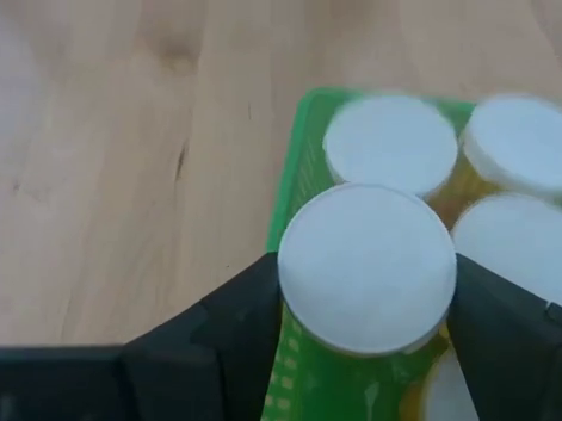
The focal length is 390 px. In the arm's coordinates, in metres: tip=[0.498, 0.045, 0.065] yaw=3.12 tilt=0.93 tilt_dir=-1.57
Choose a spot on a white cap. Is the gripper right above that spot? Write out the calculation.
White cap: at (301, 280)
Where the gripper would land: (360, 279)
Gap right in the image ≈ -0.015 m
Gap up in the image ≈ -0.004 m
Image right, in the arm's axes = (cos(yaw), sin(yaw)) = (cos(3.12), sin(3.12)) = (-1.000, 0.022)
Image up, in the arm's axes = (-sin(yaw), cos(yaw)) = (-0.022, -1.000)
Move = gap right × image right + gap up × image up = -0.015 × (-1.000, 0.022) + (-0.004) × (-0.022, -1.000) = (0.015, 0.004) m
New position = tip + move = (0.498, 0.045) + (0.015, 0.004) = (0.513, 0.049) m
Length of the move = √(0.015² + 0.004²) = 0.016 m
Lined up (within 0.02 m)? 0.016 < 0.02, so yes
